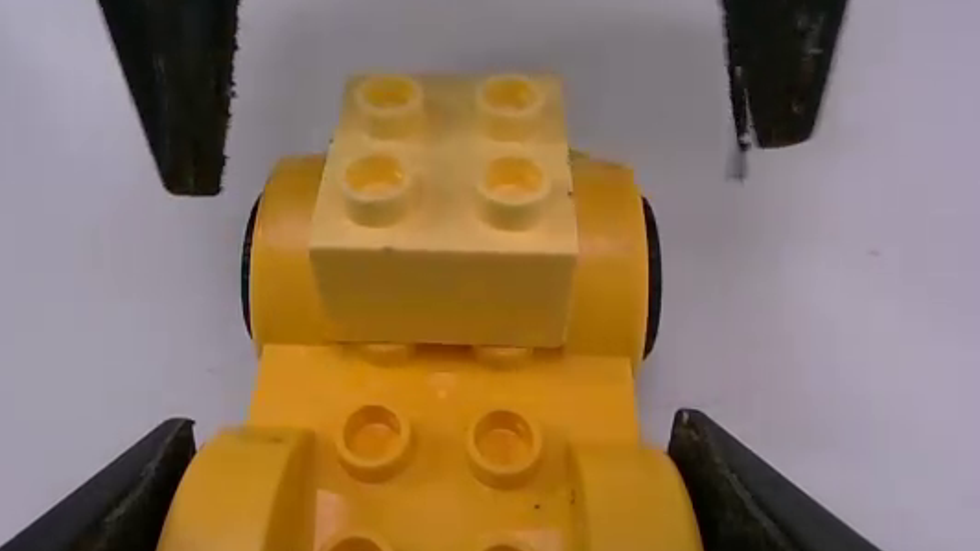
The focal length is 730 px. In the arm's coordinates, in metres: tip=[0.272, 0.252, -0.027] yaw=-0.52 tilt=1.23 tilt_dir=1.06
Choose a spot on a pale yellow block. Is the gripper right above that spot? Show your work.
Pale yellow block: at (448, 266)
Spot straight below the gripper: (434, 457)
Offset right in the image ≈ 0.003 m
Offset up in the image ≈ 0.013 m
Image right, in the arm's axes = (cos(yaw), sin(yaw)) = (cos(-0.52), sin(-0.52)) = (0.868, -0.497)
Image up, in the arm's axes = (-sin(yaw), cos(yaw)) = (0.497, 0.868)
Move = offset right × image right + offset up × image up = 0.003 × (0.868, -0.497) + 0.013 × (0.497, 0.868) = (0.009, 0.010) m
New position = tip + move = (0.272, 0.252) + (0.009, 0.010) = (0.281, 0.262) m
Distance to move = √(0.009² + 0.010²) = 0.013 m
Lined up (within 0.02 m)? 0.013 < 0.02, so yes
